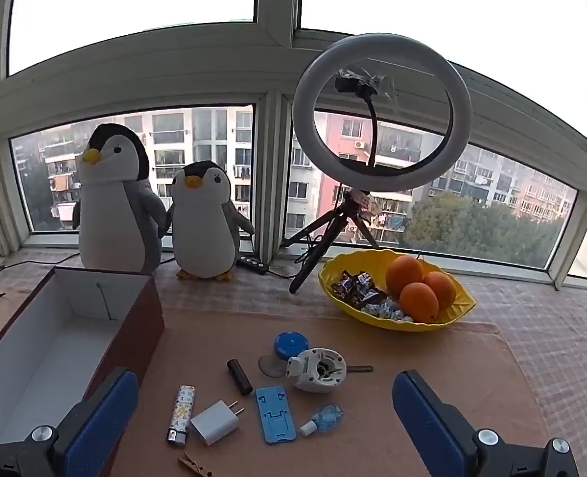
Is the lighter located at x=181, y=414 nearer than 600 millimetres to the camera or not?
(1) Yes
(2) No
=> 1
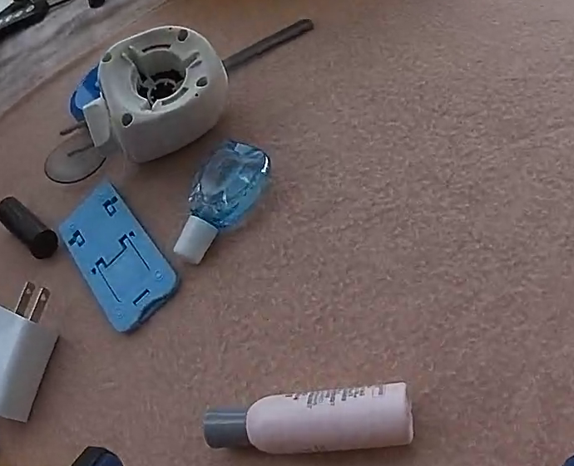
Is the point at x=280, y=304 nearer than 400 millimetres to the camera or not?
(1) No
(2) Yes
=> 2
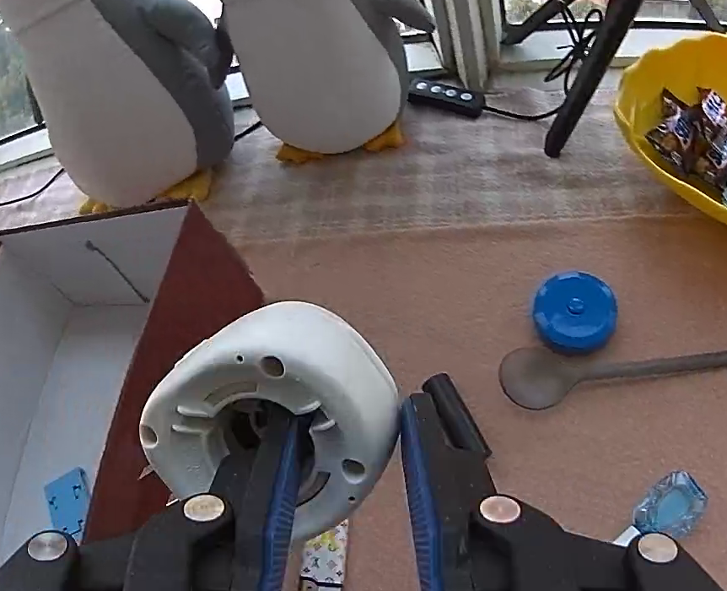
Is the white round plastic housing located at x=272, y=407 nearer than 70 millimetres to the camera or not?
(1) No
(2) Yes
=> 1
